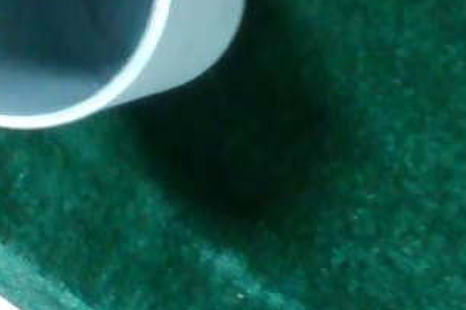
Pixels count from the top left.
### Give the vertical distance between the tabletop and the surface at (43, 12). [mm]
22 mm.

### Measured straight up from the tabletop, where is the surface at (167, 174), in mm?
0 mm.

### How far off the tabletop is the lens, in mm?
310 mm.

